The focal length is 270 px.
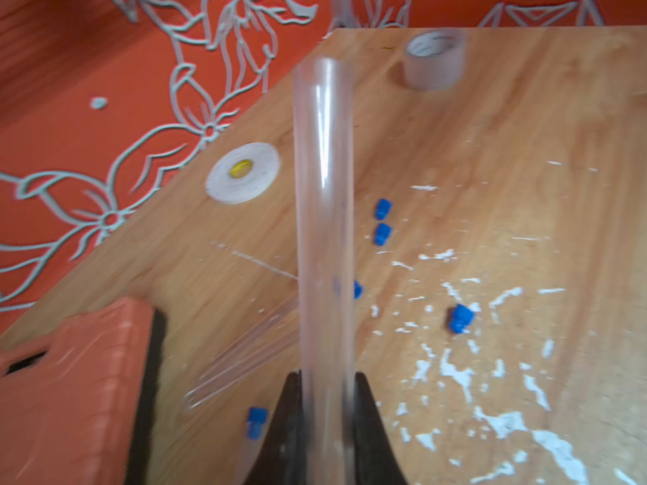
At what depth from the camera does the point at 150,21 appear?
1.421 feet

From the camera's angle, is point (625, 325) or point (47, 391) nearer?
point (625, 325)

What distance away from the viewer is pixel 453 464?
18.9 centimetres

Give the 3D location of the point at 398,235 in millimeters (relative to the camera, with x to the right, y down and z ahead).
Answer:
(84, -8, 298)

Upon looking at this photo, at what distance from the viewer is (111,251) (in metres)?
0.439

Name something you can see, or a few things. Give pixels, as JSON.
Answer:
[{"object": "test tube", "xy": [323, 210]}]

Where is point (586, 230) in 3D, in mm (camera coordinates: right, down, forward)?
(244, -10, 241)

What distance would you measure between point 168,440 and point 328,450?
10.08 inches

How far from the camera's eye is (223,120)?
0.579m

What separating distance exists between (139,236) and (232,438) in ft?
1.095

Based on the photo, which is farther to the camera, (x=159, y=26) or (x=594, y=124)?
(x=159, y=26)

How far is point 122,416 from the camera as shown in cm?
23.7

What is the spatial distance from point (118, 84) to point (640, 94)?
71.1 cm

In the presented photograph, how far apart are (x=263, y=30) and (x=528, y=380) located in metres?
0.702

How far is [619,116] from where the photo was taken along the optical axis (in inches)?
11.55

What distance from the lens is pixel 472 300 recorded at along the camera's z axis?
24.0 centimetres

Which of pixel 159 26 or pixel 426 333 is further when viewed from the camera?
pixel 159 26

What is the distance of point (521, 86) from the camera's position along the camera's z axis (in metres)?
0.366
